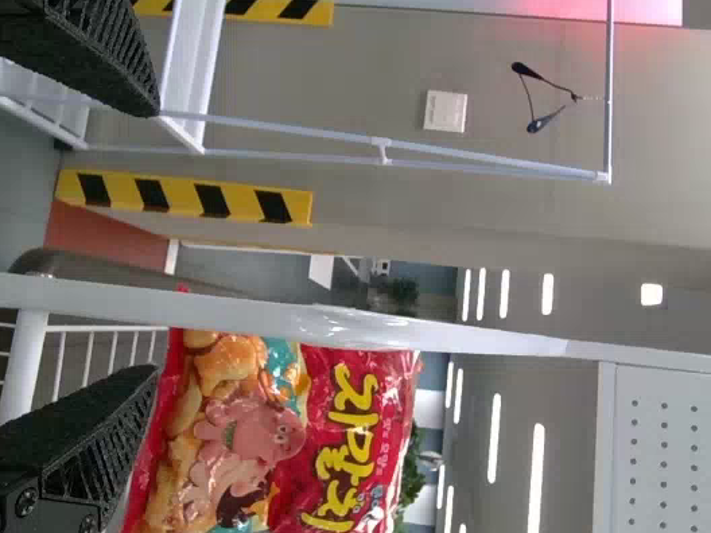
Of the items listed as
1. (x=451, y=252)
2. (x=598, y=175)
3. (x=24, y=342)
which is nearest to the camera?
(x=24, y=342)

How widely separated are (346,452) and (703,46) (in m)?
1.742

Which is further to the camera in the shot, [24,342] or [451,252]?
[451,252]

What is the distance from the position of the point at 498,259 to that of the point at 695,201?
2.027 feet

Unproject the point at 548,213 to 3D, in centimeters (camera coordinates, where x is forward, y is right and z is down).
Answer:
(148.5, 54.9, -15.2)

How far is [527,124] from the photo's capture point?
1516mm

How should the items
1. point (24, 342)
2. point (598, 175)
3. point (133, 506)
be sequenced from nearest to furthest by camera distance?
point (24, 342), point (133, 506), point (598, 175)

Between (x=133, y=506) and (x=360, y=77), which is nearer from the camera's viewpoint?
(x=133, y=506)

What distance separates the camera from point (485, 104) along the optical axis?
5.045 feet

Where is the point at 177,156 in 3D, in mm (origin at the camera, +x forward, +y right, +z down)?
(1631, -552, -341)

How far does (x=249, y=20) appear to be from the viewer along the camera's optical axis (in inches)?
65.05

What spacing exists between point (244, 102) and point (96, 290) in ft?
4.913

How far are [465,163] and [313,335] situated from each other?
1.361m

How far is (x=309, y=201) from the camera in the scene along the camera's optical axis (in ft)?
5.073

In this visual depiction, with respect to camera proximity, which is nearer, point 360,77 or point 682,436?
point 682,436

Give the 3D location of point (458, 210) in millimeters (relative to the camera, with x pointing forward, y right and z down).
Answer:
(1510, 296, -162)

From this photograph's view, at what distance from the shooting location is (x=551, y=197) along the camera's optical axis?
1489 mm

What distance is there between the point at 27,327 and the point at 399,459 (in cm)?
30.5

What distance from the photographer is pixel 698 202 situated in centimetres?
145.6

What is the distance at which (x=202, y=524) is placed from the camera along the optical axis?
360 millimetres

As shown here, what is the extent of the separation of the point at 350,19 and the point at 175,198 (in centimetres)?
77.7

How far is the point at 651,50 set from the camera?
1539 mm

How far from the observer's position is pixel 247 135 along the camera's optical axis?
63.15 inches
